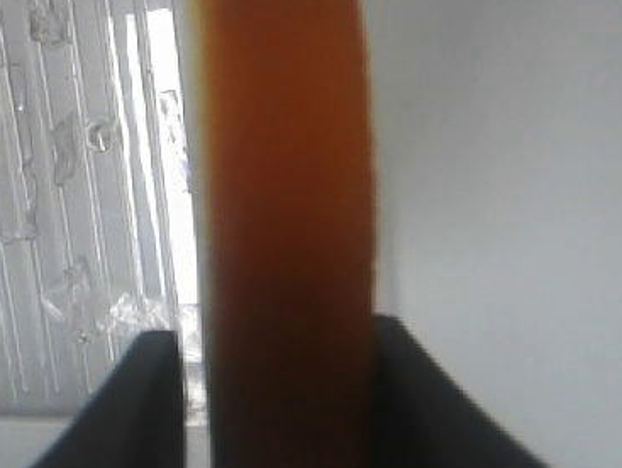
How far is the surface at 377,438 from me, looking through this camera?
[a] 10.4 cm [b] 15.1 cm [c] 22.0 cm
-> [a] 10.4 cm
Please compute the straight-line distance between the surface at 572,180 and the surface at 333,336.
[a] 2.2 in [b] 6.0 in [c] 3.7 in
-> [b] 6.0 in
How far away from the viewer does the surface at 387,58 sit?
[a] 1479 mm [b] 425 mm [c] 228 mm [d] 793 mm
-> [c] 228 mm
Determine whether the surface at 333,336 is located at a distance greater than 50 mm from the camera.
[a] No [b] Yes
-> [b] Yes
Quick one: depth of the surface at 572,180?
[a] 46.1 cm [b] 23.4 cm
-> [b] 23.4 cm
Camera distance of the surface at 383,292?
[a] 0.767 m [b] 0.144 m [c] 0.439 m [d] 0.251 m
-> [d] 0.251 m
